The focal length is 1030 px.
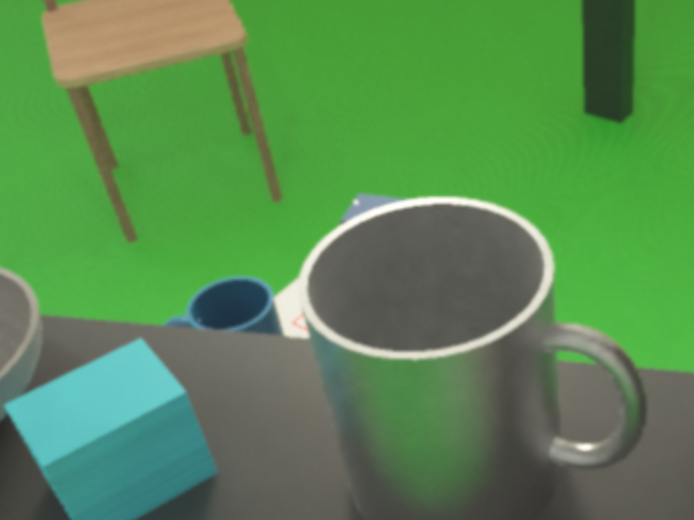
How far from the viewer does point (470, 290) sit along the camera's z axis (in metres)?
0.42

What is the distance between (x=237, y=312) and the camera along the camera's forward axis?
2.954 ft

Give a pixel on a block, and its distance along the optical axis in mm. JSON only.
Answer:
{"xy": [114, 438], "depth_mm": 413}

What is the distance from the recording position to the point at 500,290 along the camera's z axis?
413 mm

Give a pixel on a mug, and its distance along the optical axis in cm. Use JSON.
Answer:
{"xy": [458, 409], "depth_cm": 34.6}

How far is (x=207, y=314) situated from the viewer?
885 mm

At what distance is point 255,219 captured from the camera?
9.087ft

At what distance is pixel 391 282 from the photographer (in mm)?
420
